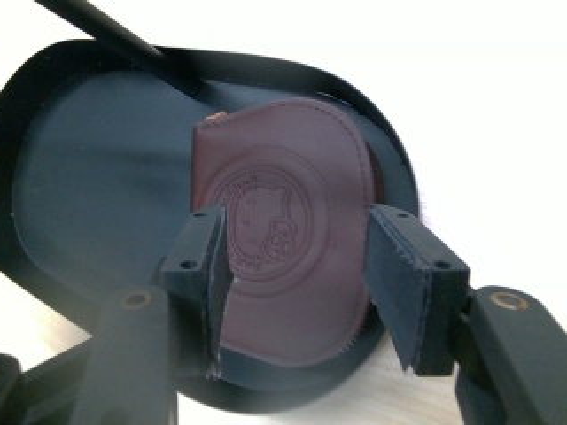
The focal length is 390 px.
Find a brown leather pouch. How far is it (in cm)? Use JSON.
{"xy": [280, 167], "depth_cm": 15.9}
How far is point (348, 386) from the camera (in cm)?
16.3
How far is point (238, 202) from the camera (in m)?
0.167
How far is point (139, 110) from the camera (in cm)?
24.2
